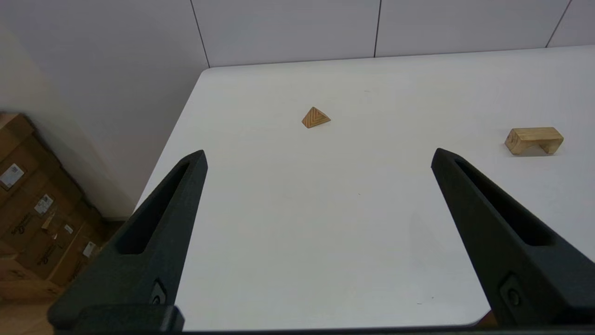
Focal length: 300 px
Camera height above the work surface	31.6 cm
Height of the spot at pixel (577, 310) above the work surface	25.0 cm
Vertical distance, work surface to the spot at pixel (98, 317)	25.8 cm
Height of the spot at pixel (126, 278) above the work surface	25.4 cm
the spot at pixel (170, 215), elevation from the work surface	25.1 cm
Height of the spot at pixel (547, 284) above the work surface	25.0 cm
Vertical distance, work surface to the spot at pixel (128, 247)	24.9 cm
